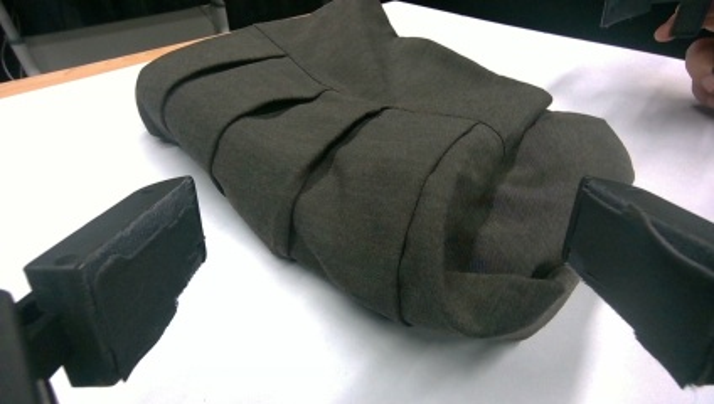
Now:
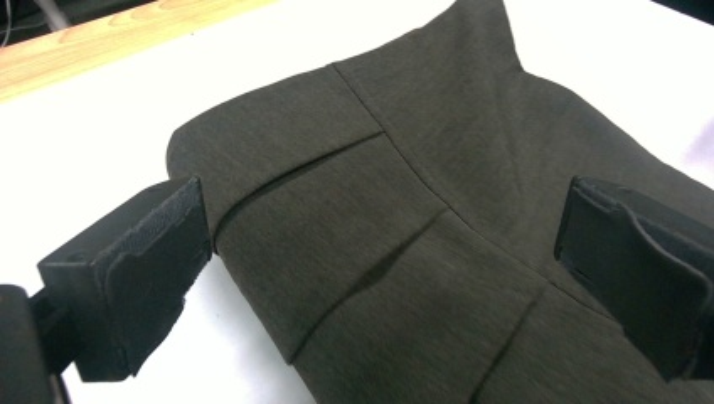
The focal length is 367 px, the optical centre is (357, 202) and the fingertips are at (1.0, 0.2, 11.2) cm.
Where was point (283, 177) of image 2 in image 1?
[211, 70]
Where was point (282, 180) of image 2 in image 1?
[210, 73]
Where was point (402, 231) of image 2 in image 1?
[293, 95]
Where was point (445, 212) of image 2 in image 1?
[328, 91]
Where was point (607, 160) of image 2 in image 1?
[457, 75]
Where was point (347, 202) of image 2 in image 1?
[256, 81]
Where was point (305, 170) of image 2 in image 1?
[227, 68]
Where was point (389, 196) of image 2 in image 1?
[287, 81]
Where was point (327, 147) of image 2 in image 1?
[245, 58]
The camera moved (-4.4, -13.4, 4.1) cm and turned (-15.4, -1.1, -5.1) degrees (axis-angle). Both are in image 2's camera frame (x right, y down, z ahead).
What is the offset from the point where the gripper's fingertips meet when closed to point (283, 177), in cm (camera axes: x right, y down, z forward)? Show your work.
Same point in image 1: (211, 70)
Lens distortion: small
Without the rotation = (211, 70) rotated by (15.4, 1.1, 5.1) degrees = (216, -70)
Shift in y = -70 − 177 = -247 px
Pixels from centre = -70 − 202 = -272 px
Depth = (focal length × move down − pixels from centre × move ahead) / shift = (367 × (-13.4) − (-272) × 4.1) / (-247) = (-4917.8 − (-1115.2)) / (-247) = -3802.6 / (-247) = 15.4 cm
Right of the camera = (x − centre x) × depth / focal length = (283 − 357) × 15.4 / 367 = -3.1 cm
Down from the camera = (y − centre y) × depth / focal length = (177 − 202) × 15.4 / 367 = -1.0 cm
From the fingertips = (right, down, depth) − fingertips = (-3.1, -1.0, 15.4) − (1.0, 0.2, 11.2) = (-4.1, -1.2, 4.2) cm
Is that point where the fingertips would close? no
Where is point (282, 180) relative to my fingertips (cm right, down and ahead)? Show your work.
Same point in image 1: (210, 73)
Lens distortion: small
Without the rotation = (210, 73) rotated by (15.4, 1.1, 5.1) degrees = (215, -66)
Shift in y = -66 − 180 = -246 px
Pixels from centre = -66 − 202 = -268 px
Depth = (focal length × move down − pixels from centre × move ahead) / shift = (367 × (-13.4) − (-268) × 4.1) / (-246) = (-4917.8 − (-1098.8)) / (-246) = -3819 / (-246) = 15.5 cm
Right of the camera = (x − centre x) × depth / focal length = (282 − 357) × 15.5 / 367 = -3.2 cm
Down from the camera = (y − centre y) × depth / focal length = (180 − 202) × 15.5 / 367 = -0.9 cm
From the fingertips = (right, down, depth) − fingertips = (-3.2, -0.9, 15.5) − (1.0, 0.2, 11.2) = (-4.2, -1.1, 4.3) cm
Is that point where the fingertips would close? no
